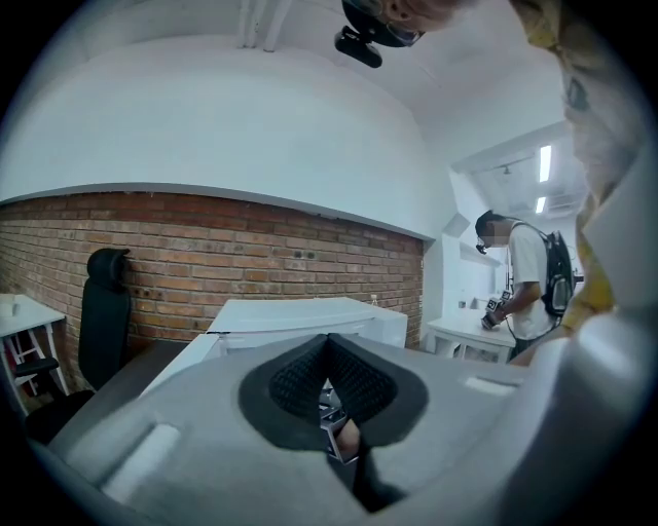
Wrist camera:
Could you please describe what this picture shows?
The picture is a fisheye view from a gripper in a white-walled room with a brick lower wall, white tables, a black office chair, and a person wearing a cap and a backpack standing on the right.
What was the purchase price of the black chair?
The price of the chair cannot be determined from the photo.
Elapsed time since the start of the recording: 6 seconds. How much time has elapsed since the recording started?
6 seconds.
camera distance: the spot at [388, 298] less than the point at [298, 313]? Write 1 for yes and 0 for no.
0
